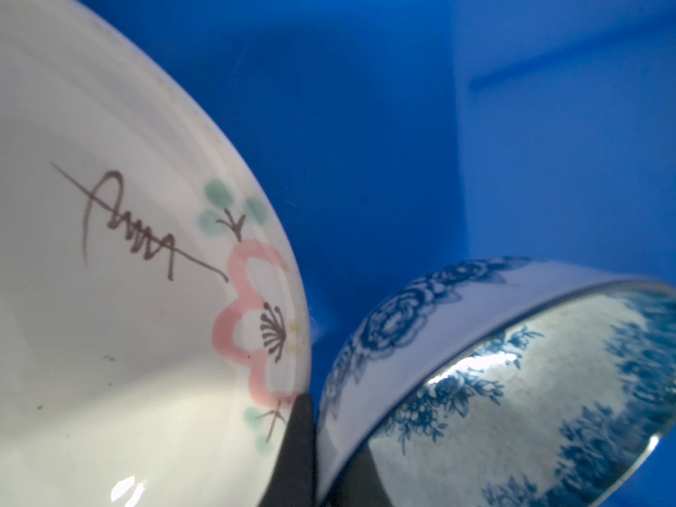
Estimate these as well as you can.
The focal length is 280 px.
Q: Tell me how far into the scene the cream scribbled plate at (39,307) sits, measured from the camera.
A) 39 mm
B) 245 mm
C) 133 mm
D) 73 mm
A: D) 73 mm
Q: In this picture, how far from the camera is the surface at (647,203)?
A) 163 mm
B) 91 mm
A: B) 91 mm
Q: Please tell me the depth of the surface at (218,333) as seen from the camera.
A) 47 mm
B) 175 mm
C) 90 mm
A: C) 90 mm
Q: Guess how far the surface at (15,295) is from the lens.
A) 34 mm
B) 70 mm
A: B) 70 mm
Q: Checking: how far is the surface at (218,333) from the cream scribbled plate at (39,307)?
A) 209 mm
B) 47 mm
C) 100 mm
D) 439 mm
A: B) 47 mm
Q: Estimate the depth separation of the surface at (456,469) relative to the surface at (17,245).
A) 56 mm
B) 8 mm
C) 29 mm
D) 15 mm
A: A) 56 mm
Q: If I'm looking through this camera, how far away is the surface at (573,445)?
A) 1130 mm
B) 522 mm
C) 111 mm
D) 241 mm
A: C) 111 mm
